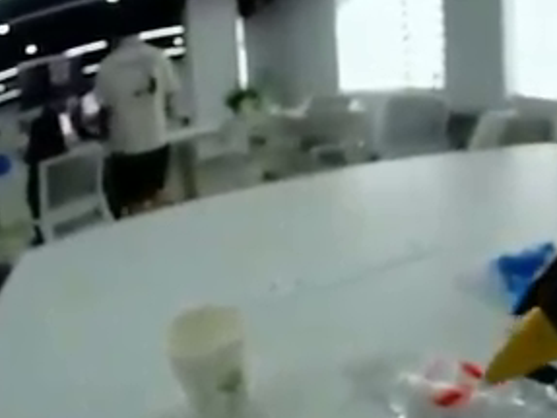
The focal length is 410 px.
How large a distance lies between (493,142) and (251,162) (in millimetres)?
1968

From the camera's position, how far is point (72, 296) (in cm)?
60.3

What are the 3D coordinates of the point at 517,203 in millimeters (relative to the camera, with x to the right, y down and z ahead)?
(485, -29, 750)

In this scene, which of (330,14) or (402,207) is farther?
(330,14)

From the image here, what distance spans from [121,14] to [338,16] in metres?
3.33

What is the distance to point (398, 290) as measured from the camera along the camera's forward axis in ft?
1.56

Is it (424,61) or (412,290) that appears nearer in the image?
(412,290)

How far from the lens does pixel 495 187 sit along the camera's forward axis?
2.860ft

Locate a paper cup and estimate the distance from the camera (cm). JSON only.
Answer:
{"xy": [208, 358], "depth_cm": 27.8}

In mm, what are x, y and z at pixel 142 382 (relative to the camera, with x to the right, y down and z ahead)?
(-143, 164, 373)

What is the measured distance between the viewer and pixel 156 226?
886 mm

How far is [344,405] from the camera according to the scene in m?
0.31

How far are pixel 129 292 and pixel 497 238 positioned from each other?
1.897 ft

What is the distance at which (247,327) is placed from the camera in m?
0.44

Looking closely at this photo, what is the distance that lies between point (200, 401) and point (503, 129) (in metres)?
1.58

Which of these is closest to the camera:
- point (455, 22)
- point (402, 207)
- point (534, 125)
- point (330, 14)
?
point (402, 207)

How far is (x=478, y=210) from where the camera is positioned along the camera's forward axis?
72.2 cm

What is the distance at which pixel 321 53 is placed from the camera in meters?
4.83
